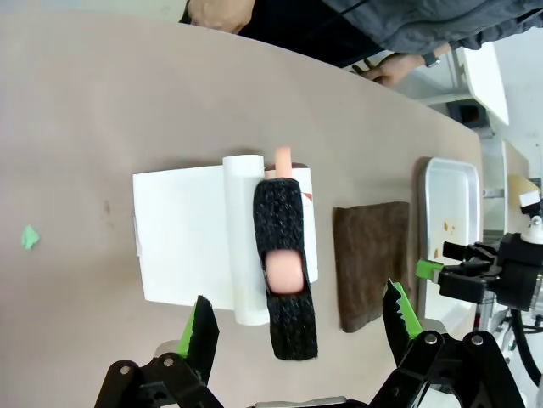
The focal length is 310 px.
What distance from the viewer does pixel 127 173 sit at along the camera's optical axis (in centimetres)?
22.5

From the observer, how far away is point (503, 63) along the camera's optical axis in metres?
2.69

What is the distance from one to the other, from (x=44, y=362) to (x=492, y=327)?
7.545 feet

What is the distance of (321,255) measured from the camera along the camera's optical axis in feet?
1.18

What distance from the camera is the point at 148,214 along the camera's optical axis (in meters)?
0.23

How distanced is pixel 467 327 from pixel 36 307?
0.98 m

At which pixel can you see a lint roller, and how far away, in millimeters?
(285, 255), 127 millimeters

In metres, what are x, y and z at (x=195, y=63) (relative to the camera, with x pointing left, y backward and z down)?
(0.076, -0.254, -0.146)

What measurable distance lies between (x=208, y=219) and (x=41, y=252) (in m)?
0.14

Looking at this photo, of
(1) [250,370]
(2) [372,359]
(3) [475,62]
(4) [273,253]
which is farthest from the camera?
(3) [475,62]

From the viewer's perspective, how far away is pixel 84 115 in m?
0.20

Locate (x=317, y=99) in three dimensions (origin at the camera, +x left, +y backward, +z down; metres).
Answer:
(-0.048, -0.347, -0.144)

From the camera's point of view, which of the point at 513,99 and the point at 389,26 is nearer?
the point at 389,26

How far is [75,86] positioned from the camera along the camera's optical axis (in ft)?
0.63

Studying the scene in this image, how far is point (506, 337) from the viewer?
193.1 centimetres

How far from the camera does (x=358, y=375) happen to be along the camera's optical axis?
0.42 metres

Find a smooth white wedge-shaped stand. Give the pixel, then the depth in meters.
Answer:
(183, 237), 0.218 meters

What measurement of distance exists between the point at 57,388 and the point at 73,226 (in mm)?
143

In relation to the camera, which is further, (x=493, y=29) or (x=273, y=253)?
(x=493, y=29)
